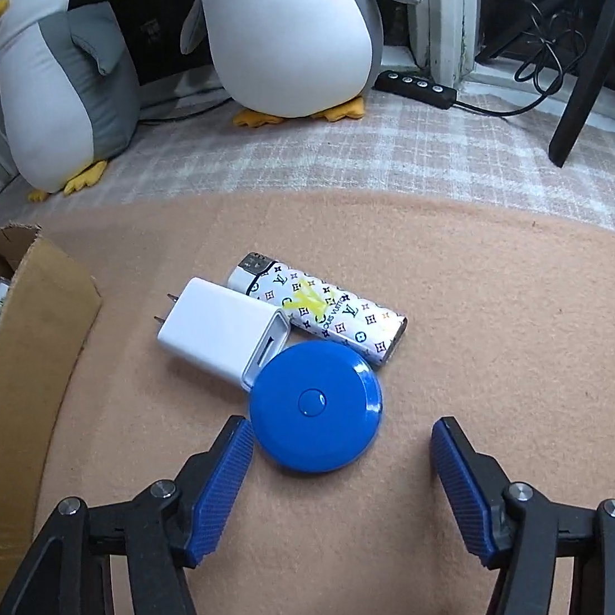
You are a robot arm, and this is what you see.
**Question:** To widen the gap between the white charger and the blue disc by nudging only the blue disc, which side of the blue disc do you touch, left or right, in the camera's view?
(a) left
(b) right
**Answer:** a

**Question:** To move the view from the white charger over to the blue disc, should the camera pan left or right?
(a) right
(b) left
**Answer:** a

